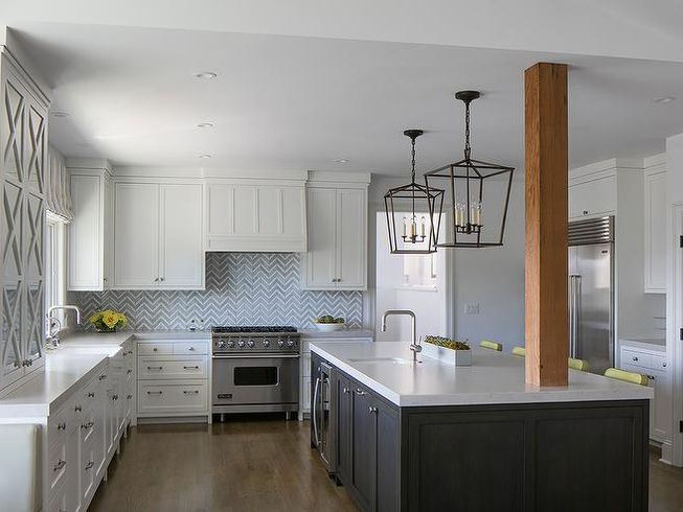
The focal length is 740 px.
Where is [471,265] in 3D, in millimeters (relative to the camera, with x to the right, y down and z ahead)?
(1381, 106, 7834)

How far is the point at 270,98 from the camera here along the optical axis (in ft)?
14.3

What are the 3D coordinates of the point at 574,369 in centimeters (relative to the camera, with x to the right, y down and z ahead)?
(133, 65, 419)

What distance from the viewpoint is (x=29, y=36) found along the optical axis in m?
3.19

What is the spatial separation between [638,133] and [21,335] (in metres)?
4.24

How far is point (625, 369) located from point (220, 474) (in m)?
3.40

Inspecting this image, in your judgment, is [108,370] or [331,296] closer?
[108,370]

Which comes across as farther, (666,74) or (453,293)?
(453,293)

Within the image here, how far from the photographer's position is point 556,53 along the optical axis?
11.3ft

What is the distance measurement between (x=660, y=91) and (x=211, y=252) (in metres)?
4.64

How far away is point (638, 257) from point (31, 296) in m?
4.87

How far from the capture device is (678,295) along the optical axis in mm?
5286

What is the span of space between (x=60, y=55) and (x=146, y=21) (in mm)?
618

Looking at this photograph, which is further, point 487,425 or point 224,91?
point 224,91

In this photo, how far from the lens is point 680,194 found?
17.2 feet

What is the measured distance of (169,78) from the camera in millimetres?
3909

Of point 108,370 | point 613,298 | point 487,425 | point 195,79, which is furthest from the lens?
point 613,298

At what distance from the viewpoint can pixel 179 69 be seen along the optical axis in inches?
147

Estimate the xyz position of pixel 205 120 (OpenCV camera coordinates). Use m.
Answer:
(-0.92, -0.91, 4.97)

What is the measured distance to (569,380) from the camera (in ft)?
12.2

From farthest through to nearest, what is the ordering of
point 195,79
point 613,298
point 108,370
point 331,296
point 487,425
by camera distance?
1. point 331,296
2. point 613,298
3. point 108,370
4. point 195,79
5. point 487,425

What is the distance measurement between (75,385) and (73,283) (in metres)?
3.15

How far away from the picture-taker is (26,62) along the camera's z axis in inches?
136
